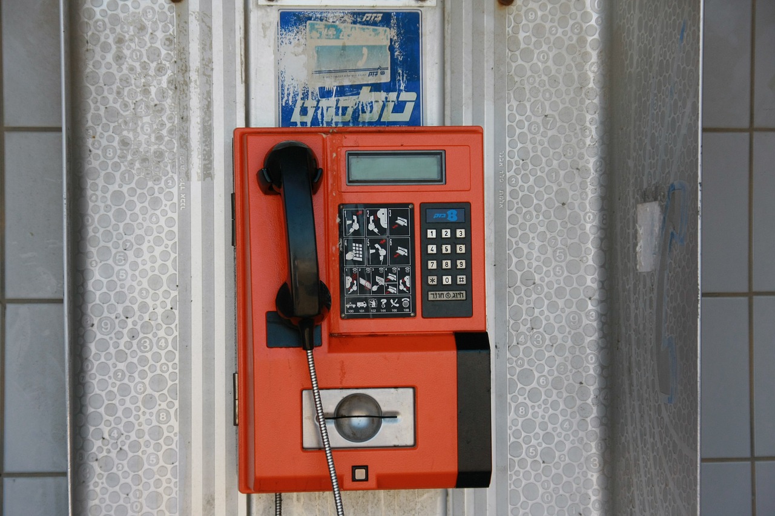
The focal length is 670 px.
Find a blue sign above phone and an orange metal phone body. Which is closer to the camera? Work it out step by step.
Blue sign above phone: pixel (349, 69), depth ~ 90.0 cm
Orange metal phone body: pixel (339, 334), depth ~ 77.5 cm
Comparison: 77.5 < 90.0
Answer: orange metal phone body
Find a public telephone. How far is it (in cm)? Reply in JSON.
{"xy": [361, 310], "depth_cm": 77.5}
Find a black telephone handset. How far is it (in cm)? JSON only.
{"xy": [300, 235], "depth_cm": 73.1}
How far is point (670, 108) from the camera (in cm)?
83.9
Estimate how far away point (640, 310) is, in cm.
89.3
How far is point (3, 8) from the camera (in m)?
1.050
